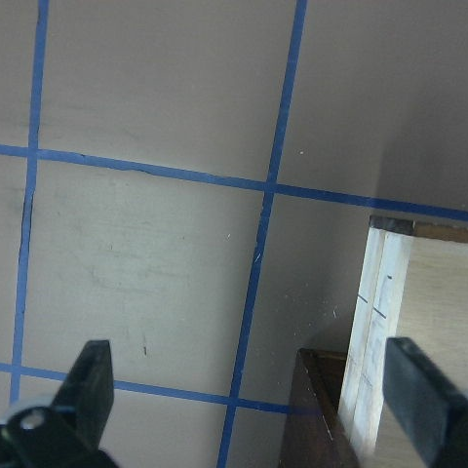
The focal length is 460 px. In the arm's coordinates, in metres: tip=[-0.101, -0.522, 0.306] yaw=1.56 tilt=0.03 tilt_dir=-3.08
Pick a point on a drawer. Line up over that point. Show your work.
Drawer: pixel (443, 322)
Going straight down, the gripper lands at: (234, 219)
Offset right in the picture ≈ 0.145 m
Offset up in the picture ≈ -0.053 m
Picture right, in the arm's axes = (cos(yaw), sin(yaw)) = (cos(1.56), sin(1.56)) = (0.011, 1.000)
Picture up, in the arm's axes = (-sin(yaw), cos(yaw)) = (-1.000, 0.011)
Move = offset right × picture right + offset up × picture up = 0.145 × (0.011, 1.000) + (-0.053) × (-1.000, 0.011) = (0.055, 0.144) m
Goal = tip + move = (-0.101, -0.522) + (0.055, 0.144) = (-0.046, -0.378) m
Length of the move = √(0.055² + 0.144²) = 0.154 m
Lined up already (within 0.02 m)? 0.154 ≥ 0.02, so no
